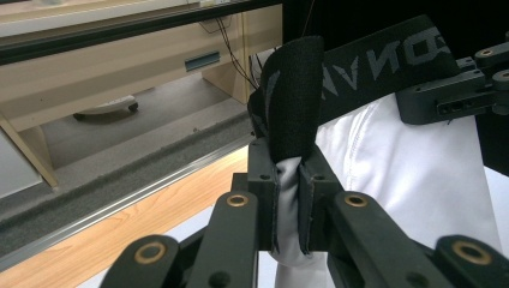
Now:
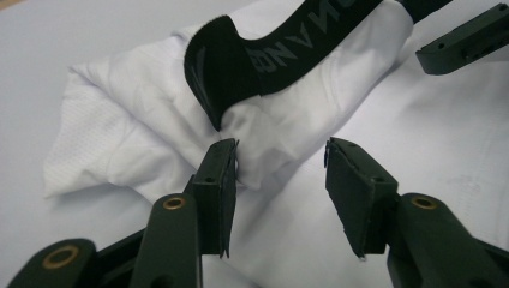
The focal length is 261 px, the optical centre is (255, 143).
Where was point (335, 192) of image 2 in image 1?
on the gripper
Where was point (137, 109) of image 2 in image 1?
out of view
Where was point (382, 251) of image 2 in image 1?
on the gripper
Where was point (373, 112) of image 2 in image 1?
out of view
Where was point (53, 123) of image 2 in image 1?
out of view
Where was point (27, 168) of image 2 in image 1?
out of view
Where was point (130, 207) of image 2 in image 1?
out of view
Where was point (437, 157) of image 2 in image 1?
out of view
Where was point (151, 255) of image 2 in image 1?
on the gripper
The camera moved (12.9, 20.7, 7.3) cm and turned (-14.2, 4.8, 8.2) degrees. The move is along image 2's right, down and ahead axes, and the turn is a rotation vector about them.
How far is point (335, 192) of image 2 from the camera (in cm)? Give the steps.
Same point in image 1: it moves with the camera, so can't triangulate
Estimated depth: about 9.1 cm
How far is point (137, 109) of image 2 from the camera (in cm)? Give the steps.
Same point in image 1: out of view, so can't triangulate
Estimated depth: about 14.9 cm
